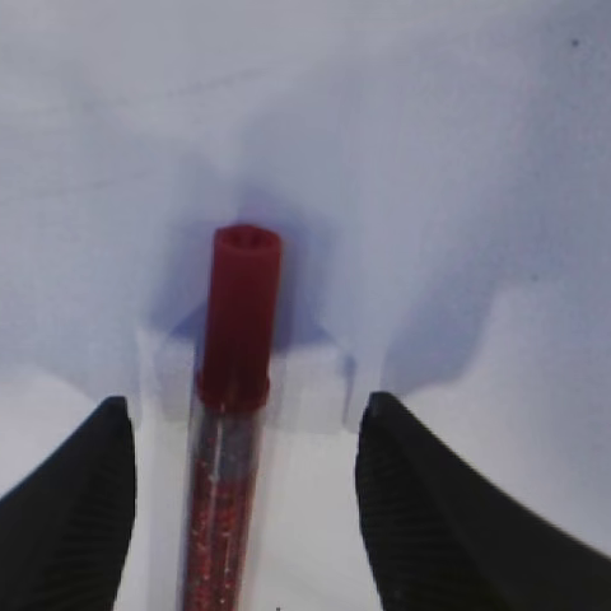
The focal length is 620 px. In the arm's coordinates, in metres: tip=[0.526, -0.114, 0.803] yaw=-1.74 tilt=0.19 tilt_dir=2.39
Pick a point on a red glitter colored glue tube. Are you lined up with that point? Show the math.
Red glitter colored glue tube: at (231, 434)
Where the gripper would land: (242, 413)
Error right in the image ≈ -0.002 m
Error up in the image ≈ 0.001 m
Image right, in the arm's axes = (cos(yaw), sin(yaw)) = (cos(-1.74), sin(-1.74)) = (-0.168, -0.986)
Image up, in the arm's axes = (-sin(yaw), cos(yaw)) = (0.986, -0.168)
Move = error right × image right + error up × image up = -0.002 × (-0.168, -0.986) + 0.001 × (0.986, -0.168) = (0.001, 0.002) m
Goal = tip + move = (0.526, -0.114) + (0.001, 0.002) = (0.527, -0.112) m
Length of the move = √(0.001² + 0.002²) = 0.002 m
Lined up (within 0.02 m)? 0.002 < 0.02, so yes
